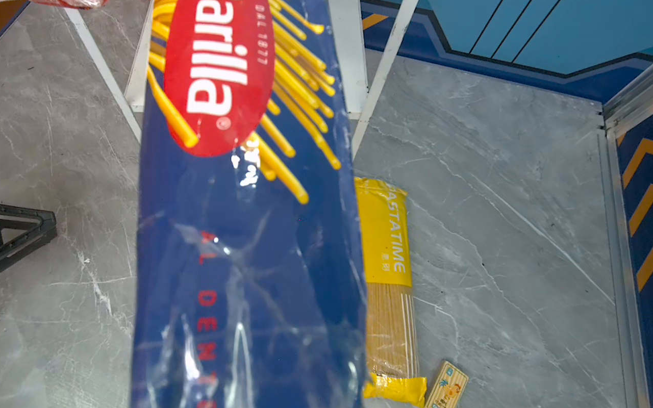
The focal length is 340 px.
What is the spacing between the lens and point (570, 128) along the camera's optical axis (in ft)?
2.149

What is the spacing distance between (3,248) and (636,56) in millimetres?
914

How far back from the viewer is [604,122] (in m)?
0.670

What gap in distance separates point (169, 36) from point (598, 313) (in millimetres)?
623

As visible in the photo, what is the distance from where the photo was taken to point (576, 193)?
0.606m

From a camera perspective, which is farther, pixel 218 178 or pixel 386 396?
pixel 386 396

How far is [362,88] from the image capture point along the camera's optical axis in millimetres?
420

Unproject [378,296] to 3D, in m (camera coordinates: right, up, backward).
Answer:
(0.059, -0.108, -0.460)

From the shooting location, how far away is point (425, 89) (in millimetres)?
651

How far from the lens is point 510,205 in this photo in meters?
0.581

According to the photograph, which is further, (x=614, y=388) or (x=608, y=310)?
(x=608, y=310)

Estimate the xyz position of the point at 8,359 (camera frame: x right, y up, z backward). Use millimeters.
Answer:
(-411, -190, -385)

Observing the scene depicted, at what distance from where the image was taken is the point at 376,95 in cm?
37.3

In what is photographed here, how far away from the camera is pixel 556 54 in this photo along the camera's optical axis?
2.143 feet

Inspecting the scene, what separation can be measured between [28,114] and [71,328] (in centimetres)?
37.3

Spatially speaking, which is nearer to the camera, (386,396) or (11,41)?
(386,396)

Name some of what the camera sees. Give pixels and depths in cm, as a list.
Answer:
- small yellow card [446,391]: 44.8 cm
- dark blue Barilla pack [240,155]: 7.1 cm

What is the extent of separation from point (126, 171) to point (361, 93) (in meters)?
0.379
